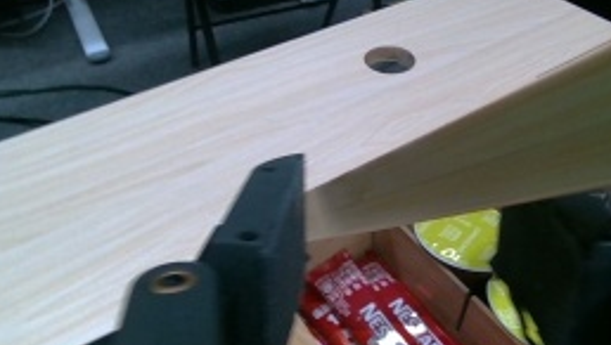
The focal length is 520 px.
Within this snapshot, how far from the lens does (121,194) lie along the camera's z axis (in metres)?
0.381

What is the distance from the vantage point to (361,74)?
47.7cm

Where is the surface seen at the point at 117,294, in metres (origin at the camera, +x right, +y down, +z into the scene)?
(-0.112, 0.073, 0.322)

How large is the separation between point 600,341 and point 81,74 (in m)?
1.731

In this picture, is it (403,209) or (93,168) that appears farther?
(93,168)

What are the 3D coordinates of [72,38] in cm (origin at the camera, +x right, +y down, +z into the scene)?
(-75.6, -43.9, 177.1)

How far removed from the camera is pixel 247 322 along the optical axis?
0.255 feet

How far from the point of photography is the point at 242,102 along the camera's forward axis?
0.452 m

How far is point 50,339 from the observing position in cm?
30.3

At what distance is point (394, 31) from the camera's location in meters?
0.531

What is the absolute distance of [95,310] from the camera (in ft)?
1.032

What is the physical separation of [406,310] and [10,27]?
197.6 centimetres

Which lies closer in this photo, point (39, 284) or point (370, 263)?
point (370, 263)

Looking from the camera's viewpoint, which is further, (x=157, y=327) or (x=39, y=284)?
(x=39, y=284)

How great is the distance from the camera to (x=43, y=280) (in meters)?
0.332

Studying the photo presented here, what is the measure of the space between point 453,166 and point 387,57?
1.478 ft

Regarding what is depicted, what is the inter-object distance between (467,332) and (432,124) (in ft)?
0.732

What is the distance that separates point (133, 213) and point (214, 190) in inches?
2.20

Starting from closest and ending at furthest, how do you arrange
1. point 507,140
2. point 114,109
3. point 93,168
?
1. point 507,140
2. point 93,168
3. point 114,109

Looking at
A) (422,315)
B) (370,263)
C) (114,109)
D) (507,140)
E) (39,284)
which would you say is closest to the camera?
(507,140)

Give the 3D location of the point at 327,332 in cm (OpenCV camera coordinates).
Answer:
(1.1, 7.6, 24.5)

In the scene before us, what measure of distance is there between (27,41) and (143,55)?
401mm

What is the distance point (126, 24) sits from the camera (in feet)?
6.013
